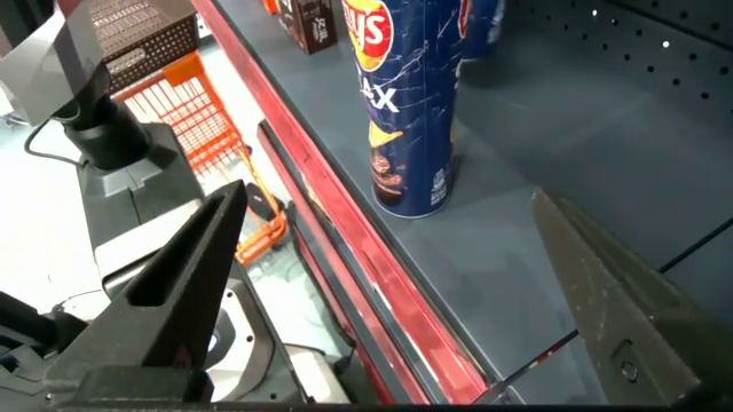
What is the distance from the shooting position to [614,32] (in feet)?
1.193

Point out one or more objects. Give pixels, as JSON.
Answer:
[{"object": "orange cart basket", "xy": [173, 103]}]

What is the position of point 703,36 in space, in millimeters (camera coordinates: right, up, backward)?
(278, 140, -304)

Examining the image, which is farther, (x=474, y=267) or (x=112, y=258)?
(x=112, y=258)

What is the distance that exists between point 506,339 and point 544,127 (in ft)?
0.672

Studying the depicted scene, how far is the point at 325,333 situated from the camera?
124.0 centimetres

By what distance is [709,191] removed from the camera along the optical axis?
0.292 m

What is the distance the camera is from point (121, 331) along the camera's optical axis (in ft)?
0.231

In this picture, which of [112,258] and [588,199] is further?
[112,258]

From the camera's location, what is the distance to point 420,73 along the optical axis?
0.192 m

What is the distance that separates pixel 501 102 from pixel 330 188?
0.192m

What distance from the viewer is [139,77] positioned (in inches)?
27.37

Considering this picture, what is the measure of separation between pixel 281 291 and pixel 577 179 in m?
1.190

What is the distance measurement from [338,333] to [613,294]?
121.1 cm

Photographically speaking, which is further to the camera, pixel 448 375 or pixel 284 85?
pixel 284 85

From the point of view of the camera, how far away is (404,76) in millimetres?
191

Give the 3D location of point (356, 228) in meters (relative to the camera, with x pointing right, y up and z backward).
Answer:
(-0.008, -0.020, -0.335)

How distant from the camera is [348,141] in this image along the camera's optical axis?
0.368m
